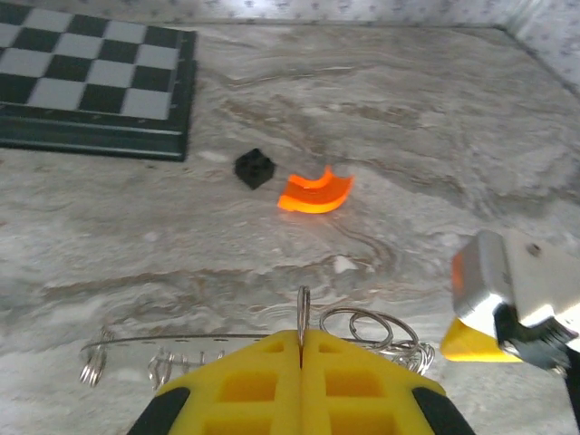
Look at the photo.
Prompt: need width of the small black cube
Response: 0.037m, roughly.

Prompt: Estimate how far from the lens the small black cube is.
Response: Maybe 0.362m.

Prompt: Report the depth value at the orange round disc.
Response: 0.366m from the camera.

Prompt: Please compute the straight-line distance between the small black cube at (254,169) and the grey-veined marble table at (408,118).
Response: Best guess: 0.256m.

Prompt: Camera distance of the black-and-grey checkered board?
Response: About 0.350m from the camera.

